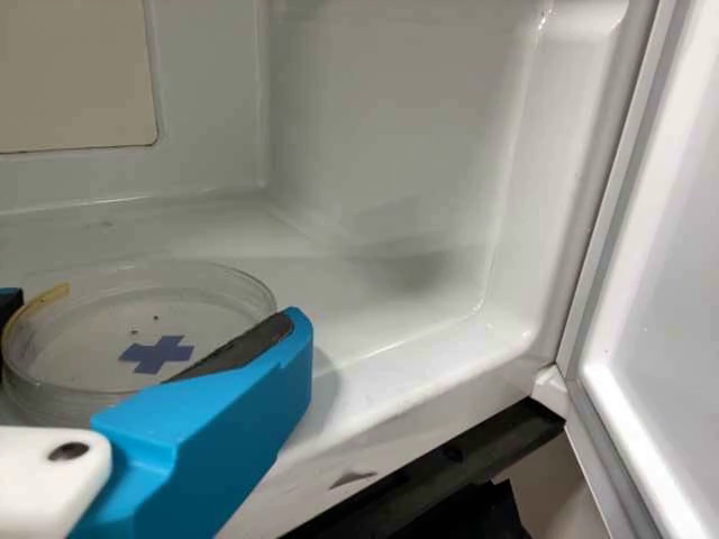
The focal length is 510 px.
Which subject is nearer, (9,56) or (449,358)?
(449,358)

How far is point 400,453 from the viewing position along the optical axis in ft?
0.655

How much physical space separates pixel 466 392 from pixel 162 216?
24.2 cm

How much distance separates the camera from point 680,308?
162mm

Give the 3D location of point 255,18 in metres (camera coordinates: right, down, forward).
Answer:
(-0.072, -0.174, 0.353)

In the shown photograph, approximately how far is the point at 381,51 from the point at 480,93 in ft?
0.246

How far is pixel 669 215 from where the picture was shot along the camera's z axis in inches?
6.69

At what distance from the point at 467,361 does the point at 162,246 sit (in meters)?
0.193

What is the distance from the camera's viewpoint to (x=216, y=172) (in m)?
0.383

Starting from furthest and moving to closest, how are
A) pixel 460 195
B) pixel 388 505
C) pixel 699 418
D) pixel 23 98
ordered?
pixel 23 98, pixel 460 195, pixel 388 505, pixel 699 418

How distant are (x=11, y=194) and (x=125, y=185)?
2.62 inches

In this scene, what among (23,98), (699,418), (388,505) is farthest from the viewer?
(23,98)

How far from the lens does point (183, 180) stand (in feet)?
1.227

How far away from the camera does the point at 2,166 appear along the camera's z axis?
31.2 cm

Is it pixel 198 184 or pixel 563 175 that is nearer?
pixel 563 175

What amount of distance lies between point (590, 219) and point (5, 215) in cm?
33.8

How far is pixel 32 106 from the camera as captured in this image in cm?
30.7

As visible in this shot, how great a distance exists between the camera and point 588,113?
19.0cm

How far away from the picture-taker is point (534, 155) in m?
0.213

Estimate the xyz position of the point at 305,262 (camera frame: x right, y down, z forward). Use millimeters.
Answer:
(-33, -4, 303)

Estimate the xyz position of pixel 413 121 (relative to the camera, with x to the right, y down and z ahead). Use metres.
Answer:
(0.029, -0.078, 0.267)

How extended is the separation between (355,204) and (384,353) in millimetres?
130

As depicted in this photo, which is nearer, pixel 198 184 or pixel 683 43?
pixel 683 43
